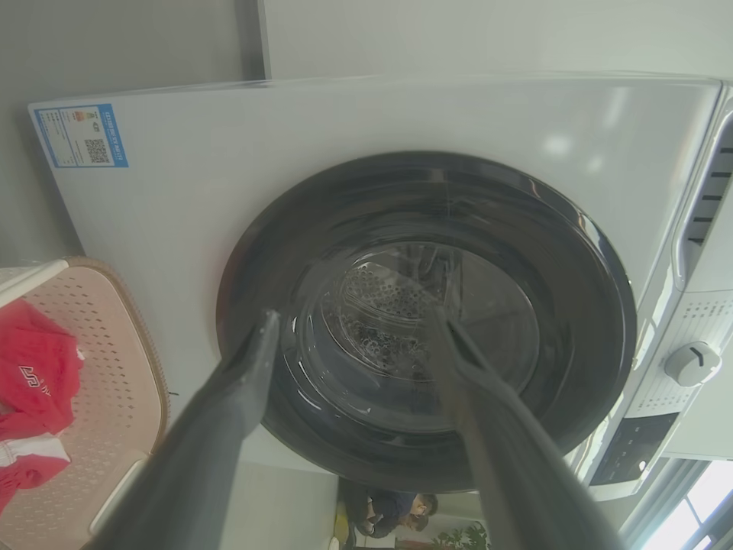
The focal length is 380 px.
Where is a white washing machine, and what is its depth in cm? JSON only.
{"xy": [559, 205], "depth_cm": 33.8}
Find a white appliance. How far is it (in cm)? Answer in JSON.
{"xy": [681, 159], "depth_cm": 33.0}
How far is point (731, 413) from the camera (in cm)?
54.6
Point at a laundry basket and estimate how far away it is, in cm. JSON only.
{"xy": [70, 287], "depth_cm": 41.1}
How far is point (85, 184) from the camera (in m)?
0.457
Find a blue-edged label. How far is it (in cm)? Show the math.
Location: (80, 132)
Edge pixels: (78, 105), (83, 166)
Size in pixels = √((83 - 78)² + (166 - 105)²) = 61 px
True size ≈ 6.9 cm
Depth = focal length · true size / size in pixels = 380 · 6.9 / 61 = 43.0 cm
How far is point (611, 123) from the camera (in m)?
0.325
